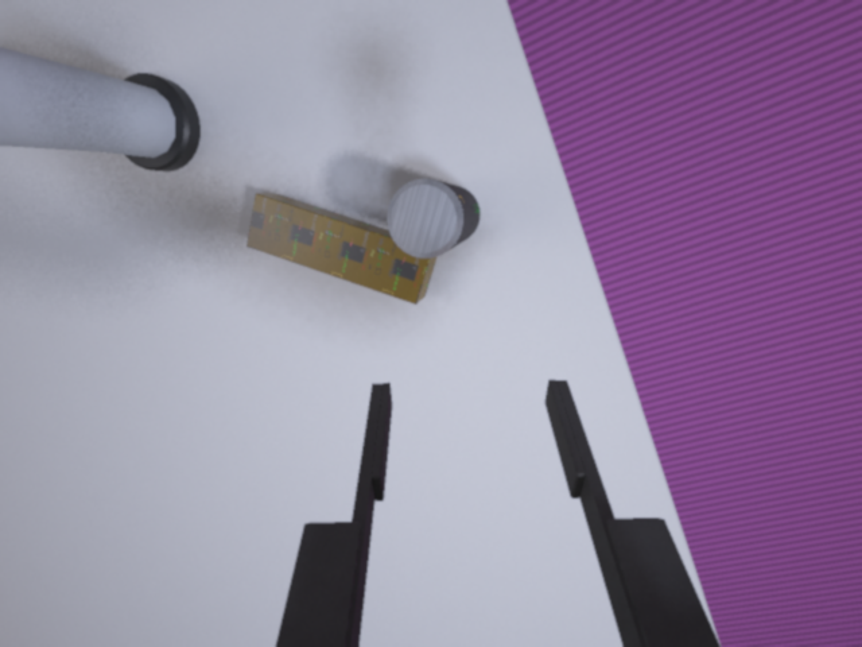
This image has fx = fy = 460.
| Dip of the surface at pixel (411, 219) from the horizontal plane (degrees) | 0 |
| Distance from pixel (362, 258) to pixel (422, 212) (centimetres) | 12.6 |
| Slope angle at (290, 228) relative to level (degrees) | 0 |
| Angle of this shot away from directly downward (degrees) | 18 |
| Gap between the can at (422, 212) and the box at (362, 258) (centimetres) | 0.6 |
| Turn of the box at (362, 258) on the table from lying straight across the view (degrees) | 17 |
